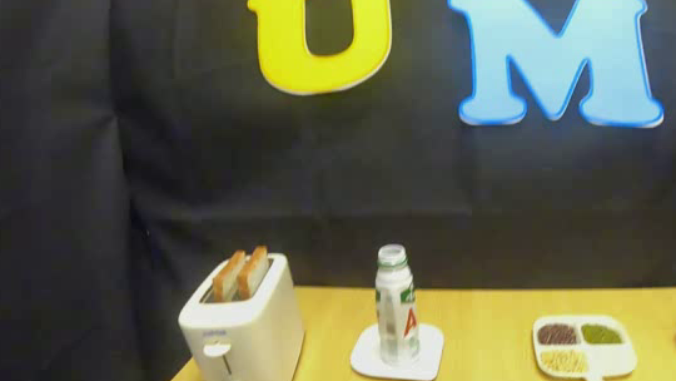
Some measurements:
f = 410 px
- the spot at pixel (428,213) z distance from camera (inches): 30
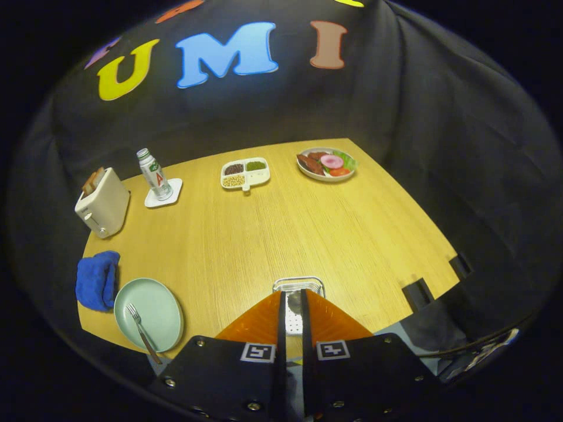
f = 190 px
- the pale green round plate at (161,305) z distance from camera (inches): 12
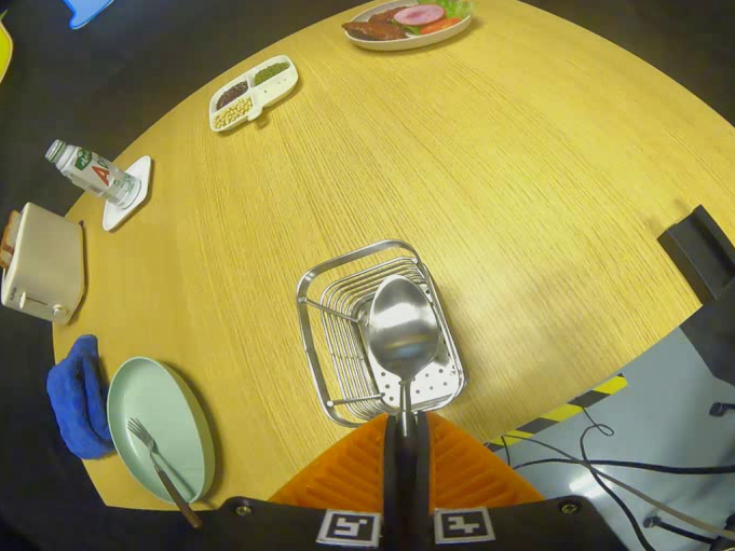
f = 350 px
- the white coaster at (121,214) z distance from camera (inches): 20
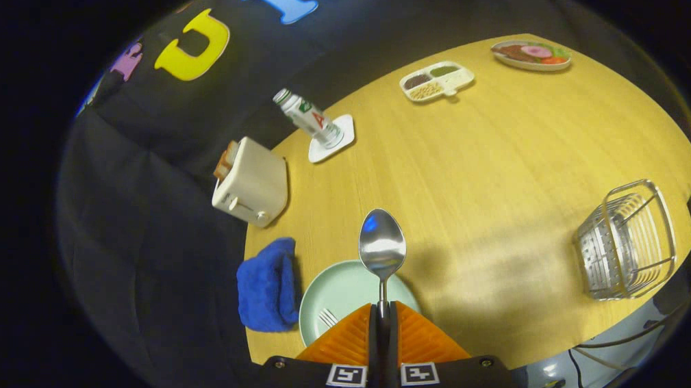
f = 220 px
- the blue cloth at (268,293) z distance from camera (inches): 13
